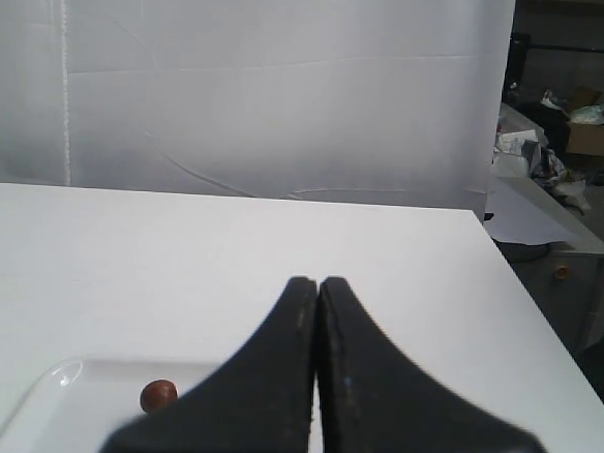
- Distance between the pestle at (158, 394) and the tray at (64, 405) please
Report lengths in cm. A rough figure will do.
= 7
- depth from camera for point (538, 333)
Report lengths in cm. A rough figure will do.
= 48
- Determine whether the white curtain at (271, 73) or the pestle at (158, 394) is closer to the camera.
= pestle
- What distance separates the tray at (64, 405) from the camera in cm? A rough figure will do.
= 37
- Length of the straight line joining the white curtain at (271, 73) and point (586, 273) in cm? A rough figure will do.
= 66
